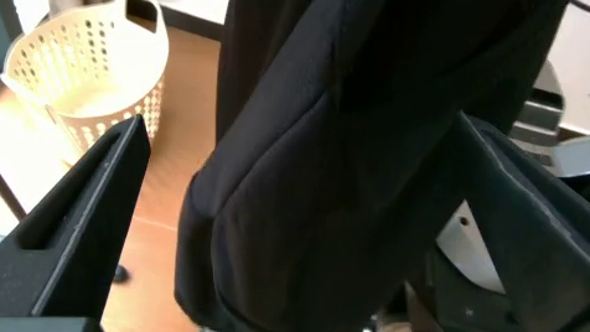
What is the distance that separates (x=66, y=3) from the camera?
3.827 feet

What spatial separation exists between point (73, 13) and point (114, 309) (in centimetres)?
81.2

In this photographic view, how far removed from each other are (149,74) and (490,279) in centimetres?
113.3

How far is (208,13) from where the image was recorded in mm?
1488

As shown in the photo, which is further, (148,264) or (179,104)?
(179,104)

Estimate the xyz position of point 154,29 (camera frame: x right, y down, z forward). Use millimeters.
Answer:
(-450, -438, 1232)

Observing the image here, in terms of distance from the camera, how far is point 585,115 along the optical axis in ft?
5.003

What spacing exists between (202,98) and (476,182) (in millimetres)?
1387

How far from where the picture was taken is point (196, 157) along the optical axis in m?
1.310

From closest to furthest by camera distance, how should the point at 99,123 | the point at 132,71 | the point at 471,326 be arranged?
the point at 471,326 < the point at 99,123 < the point at 132,71

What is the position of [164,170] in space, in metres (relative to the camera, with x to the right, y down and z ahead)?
(-0.418, 0.012, 1.257)

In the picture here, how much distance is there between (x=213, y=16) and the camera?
150.0cm

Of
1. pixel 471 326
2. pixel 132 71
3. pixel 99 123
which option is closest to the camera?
pixel 471 326

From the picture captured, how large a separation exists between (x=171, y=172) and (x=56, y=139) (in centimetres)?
34.7

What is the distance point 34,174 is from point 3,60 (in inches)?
15.57

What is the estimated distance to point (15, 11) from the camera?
1.083 metres

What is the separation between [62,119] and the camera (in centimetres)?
91.0

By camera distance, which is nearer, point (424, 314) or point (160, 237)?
point (424, 314)

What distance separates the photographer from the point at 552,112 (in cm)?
41.9

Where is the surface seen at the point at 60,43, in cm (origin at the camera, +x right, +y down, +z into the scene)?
(-68.1, -35.3, 109.8)

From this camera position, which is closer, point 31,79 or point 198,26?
point 31,79

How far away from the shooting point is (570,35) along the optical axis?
128.2 cm

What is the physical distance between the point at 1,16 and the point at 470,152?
1.317 meters
